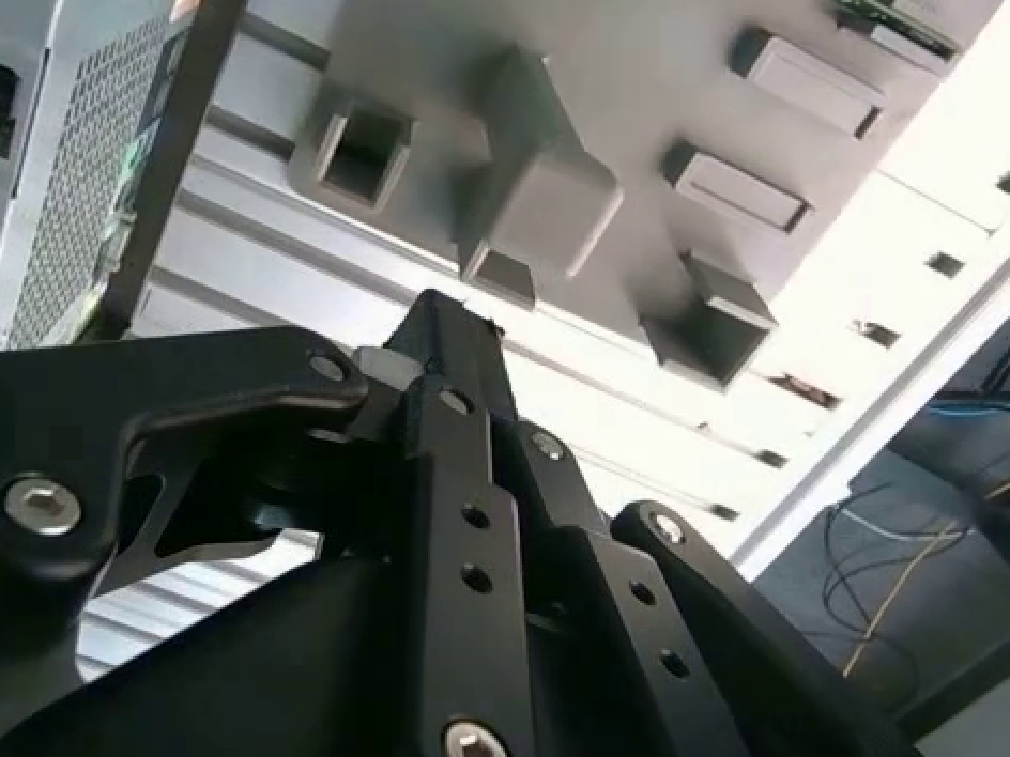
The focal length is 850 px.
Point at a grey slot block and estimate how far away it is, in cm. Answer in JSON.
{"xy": [792, 75], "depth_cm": 31.4}
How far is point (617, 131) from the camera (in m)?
0.337
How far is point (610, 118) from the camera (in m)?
0.335
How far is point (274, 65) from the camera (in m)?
0.336
